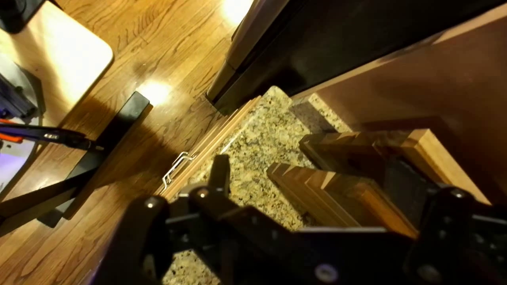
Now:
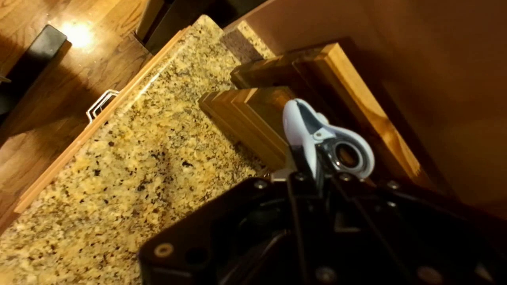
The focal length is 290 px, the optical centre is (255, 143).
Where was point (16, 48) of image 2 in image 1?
[109, 111]
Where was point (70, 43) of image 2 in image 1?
[152, 106]
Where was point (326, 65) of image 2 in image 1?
[417, 153]
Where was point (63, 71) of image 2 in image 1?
[144, 129]
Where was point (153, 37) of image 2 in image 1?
[222, 98]
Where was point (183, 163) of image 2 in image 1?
hidden
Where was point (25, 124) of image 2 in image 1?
[109, 177]
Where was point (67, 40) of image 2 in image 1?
[149, 104]
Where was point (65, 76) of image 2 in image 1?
[145, 134]
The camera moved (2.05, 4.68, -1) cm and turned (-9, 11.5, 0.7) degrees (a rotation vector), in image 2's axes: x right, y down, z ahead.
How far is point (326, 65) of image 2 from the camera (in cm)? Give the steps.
Match in image 1: (417, 153)
Lens distortion: small
Without the rotation = (417, 153) rotated by (9, -11.5, -0.7) degrees = (348, 107)
Shift in y = 107 - 65 = 42 px
Pixels from centre = 107 - 143 = -36 px
Depth = (focal length × move down - pixels from centre × move ahead) / shift = (290 × 4.68 - (-36) × (-1)) / 42 = (1357.2 - 36) / 42 = 1321.2 / 42 = 31.5 cm
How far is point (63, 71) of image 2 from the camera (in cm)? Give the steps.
Match in image 1: (144, 129)
Lens distortion: small
Without the rotation = (144, 129) rotated by (9, -11.5, -0.7) degrees = (67, 80)
Shift in y = 80 - 71 = 9 px, too small to triangulate
Depth by eye ≈ 130.0 cm
